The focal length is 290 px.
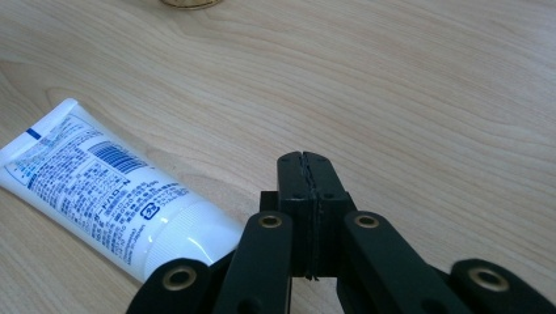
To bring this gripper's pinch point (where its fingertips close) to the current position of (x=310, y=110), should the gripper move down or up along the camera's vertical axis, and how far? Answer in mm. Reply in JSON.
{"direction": "up", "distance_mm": 35}

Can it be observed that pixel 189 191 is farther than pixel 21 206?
No

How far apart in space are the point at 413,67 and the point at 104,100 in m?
0.208

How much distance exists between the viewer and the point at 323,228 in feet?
0.254

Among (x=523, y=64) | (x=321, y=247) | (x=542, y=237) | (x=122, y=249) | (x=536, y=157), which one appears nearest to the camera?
(x=321, y=247)

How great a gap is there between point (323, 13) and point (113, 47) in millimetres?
164

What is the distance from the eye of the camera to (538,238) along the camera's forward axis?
0.430ft

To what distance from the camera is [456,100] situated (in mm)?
176

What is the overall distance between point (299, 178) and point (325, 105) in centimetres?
9.9

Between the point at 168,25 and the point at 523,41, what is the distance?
0.264 metres

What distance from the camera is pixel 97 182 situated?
11.8 cm

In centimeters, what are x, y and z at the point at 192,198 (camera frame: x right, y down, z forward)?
(-3.4, 1.7, 11.4)

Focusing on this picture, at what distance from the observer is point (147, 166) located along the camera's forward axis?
125 millimetres

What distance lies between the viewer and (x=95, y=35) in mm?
222

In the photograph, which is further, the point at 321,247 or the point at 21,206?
the point at 21,206

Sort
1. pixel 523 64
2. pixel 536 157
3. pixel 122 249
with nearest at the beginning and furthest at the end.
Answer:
1. pixel 122 249
2. pixel 536 157
3. pixel 523 64

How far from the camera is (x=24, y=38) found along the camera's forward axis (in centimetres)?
22.4

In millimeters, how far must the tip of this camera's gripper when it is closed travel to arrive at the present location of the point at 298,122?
65

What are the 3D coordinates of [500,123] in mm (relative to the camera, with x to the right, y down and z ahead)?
(131, -19, 166)

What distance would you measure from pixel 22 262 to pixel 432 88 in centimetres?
24.4

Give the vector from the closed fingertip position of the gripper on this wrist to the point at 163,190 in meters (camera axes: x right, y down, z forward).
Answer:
(-0.054, 0.007, 0.001)

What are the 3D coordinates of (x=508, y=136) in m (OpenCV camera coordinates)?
(0.131, -0.011, 0.161)

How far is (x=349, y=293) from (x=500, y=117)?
16.2 centimetres

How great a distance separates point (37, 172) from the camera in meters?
0.131

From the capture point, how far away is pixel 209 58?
0.204m

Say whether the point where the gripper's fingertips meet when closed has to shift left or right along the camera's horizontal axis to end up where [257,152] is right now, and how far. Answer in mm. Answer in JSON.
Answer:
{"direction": "left", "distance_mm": 20}

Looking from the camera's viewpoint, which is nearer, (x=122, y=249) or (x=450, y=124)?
(x=122, y=249)
